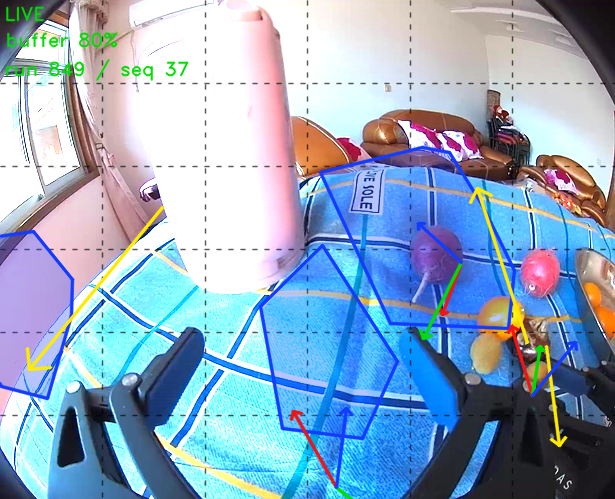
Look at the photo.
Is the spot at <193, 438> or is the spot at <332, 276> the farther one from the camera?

The spot at <332, 276>.

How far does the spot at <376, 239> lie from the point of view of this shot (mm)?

235 mm.

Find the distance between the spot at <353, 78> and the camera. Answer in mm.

1858 mm.

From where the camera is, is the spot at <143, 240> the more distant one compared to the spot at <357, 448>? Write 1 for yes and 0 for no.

1

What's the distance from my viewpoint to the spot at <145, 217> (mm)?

1697 mm.

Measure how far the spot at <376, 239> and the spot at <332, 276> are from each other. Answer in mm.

65 mm.

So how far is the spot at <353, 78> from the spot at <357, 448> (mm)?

2730 mm.

